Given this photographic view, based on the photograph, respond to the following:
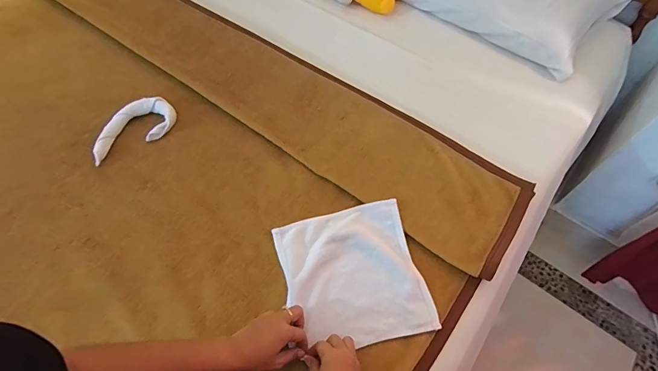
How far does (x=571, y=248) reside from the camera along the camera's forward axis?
1273mm

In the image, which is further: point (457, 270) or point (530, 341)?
point (530, 341)

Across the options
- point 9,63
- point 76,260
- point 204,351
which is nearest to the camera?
point 204,351

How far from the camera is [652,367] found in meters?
1.10

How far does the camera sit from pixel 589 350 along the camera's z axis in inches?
46.48

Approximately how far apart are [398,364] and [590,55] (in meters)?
1.01

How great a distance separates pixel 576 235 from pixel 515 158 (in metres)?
0.62

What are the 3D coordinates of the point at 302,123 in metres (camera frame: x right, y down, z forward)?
(-0.061, -0.143, 0.845)

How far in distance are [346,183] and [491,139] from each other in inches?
15.86

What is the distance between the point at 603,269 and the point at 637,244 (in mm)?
150

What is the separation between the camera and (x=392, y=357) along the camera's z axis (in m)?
0.58

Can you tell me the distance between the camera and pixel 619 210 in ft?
3.74

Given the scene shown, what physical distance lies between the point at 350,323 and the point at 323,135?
0.41 metres

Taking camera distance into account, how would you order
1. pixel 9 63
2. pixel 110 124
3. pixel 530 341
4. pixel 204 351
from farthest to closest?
pixel 530 341
pixel 9 63
pixel 110 124
pixel 204 351

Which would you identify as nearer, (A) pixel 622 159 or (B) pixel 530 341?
(A) pixel 622 159

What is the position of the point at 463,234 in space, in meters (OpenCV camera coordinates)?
(0.254, 0.093, 0.690)

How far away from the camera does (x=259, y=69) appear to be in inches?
37.12

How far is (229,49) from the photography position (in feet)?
3.19

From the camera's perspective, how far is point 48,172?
2.459ft

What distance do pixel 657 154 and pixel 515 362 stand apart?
34.21 inches

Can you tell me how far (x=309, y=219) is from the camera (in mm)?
704

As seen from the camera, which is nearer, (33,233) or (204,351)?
(204,351)

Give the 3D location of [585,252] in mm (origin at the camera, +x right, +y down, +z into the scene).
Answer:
(877, 228, 1253)
